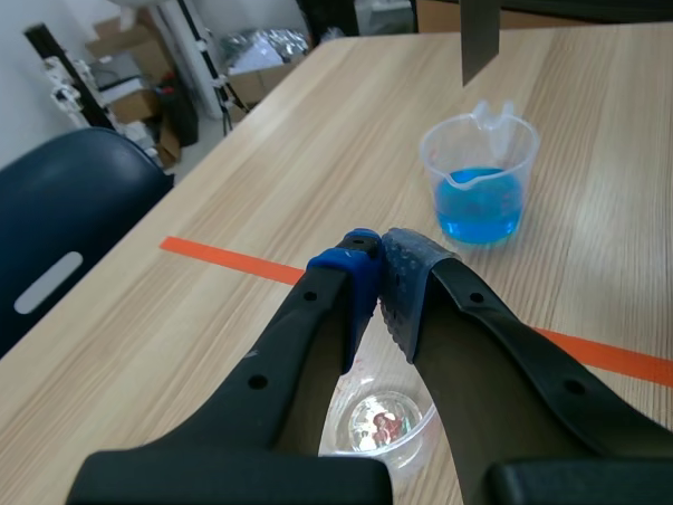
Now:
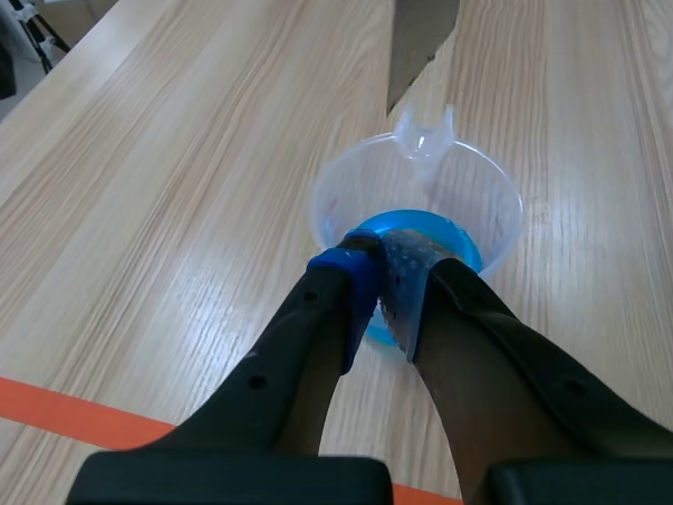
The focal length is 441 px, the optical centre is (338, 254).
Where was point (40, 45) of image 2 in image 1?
[225, 104]
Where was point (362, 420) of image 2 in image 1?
hidden
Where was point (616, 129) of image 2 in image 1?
[653, 128]
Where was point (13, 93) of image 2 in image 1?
[196, 141]
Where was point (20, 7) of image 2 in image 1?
[216, 76]
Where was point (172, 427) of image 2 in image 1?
hidden
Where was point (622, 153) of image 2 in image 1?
[653, 143]
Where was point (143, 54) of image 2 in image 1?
[317, 93]
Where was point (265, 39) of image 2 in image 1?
[399, 81]
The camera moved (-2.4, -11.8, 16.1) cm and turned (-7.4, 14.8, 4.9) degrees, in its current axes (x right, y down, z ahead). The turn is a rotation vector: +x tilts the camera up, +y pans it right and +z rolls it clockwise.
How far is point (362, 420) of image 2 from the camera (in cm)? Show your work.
Same point in image 1: hidden, so can't triangulate
Estimated depth ≈ 22.6 cm
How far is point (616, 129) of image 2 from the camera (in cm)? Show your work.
Same point in image 1: (653, 128)
Lens distortion: small
With the camera's turn undone = (653, 128) rotated by (7.4, -14.8, -4.9) degrees = (502, 65)
Parallax in x = 502 - 616 = -114 px
Pixels from centre = 502 - 338 = 164 px
Depth = (focal length · move right - pixels from centre · move ahead) / parallax = (441 · (-2.4) - 164 · 16.1) / (-114) = (-1058.4 - 2640.4) / (-114) = -3698.8 / (-114) = 32.4 cm
